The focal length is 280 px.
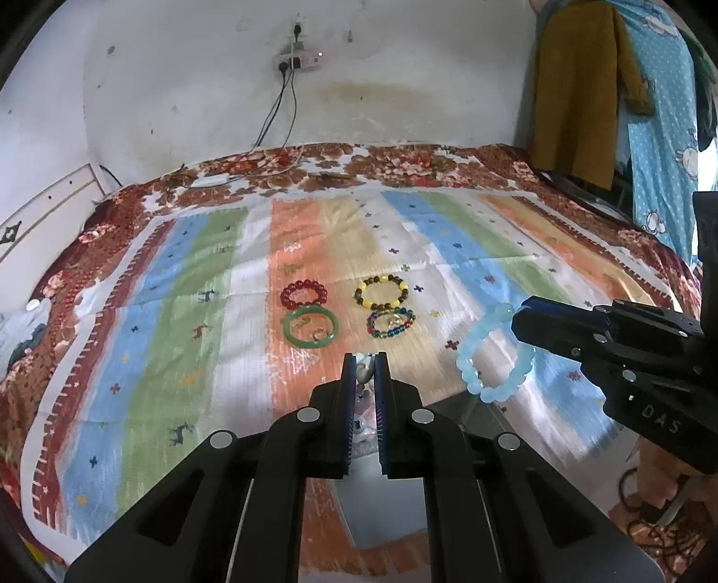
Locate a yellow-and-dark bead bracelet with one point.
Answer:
(383, 292)

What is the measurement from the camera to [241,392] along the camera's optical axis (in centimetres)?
27.2

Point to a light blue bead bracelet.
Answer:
[494, 354]

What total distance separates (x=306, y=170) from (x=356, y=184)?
0.682ft

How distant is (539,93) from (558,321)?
1332 mm

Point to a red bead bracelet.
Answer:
(303, 293)

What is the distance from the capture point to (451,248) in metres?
0.534

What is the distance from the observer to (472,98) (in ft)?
3.250

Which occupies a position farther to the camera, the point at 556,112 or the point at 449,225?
the point at 556,112

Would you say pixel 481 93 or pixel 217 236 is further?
pixel 481 93

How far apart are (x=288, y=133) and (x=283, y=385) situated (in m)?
1.011

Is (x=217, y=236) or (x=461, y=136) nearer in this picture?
(x=217, y=236)

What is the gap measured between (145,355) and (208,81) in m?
1.020

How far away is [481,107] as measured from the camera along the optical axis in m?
1.024

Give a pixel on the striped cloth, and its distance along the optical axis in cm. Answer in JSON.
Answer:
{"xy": [473, 263], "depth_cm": 49.3}

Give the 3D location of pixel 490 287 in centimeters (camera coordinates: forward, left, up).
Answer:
(43.7, -22.1, 0.7)

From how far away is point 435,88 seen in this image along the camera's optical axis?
945 mm

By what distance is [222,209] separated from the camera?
0.697 metres

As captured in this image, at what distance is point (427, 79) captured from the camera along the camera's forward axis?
2.997ft

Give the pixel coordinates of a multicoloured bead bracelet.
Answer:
(390, 325)

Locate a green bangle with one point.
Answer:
(310, 329)

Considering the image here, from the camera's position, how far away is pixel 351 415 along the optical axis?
8.2 centimetres

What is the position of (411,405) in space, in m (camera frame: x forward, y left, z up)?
(0.085, -0.017, -0.037)
